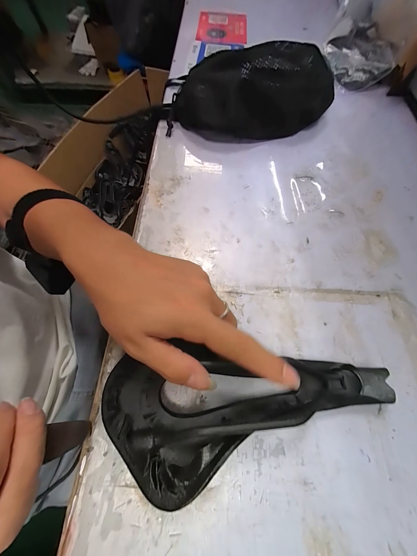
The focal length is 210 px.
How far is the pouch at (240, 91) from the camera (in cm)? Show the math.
Opposite edges: (174, 94), (334, 94)
Real span ≈ 25.2 cm
Span in pixels = 334 - 174 = 160 px
Depth = focal length * real span / span in pixels = 210 * 25.2 / 160 = 33.1 cm
